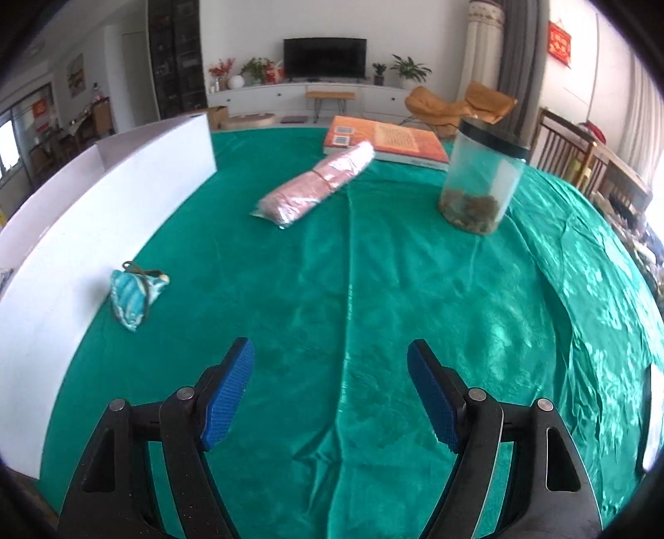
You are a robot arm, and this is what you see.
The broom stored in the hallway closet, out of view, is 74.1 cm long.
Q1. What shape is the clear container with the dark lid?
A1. Cylindrical.

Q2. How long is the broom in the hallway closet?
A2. The broom is 74.1 cm long.

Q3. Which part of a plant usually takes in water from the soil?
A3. The roots usually take in water from the soil.

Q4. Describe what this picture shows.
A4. A two-fingered gripper faces a table with a shiny green cover, holding a pink wrapped roll, an orange book, a clear jar with a dark lid and a small blue pouch-like item, with a living room behind.

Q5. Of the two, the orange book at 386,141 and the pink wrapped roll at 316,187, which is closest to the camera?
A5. the pink wrapped roll

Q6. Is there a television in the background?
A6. Yes, there is.

